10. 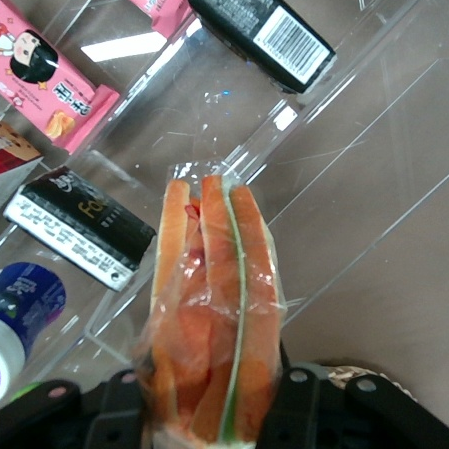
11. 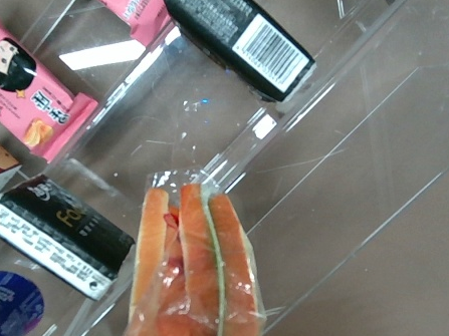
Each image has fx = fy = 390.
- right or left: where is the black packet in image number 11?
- Left.
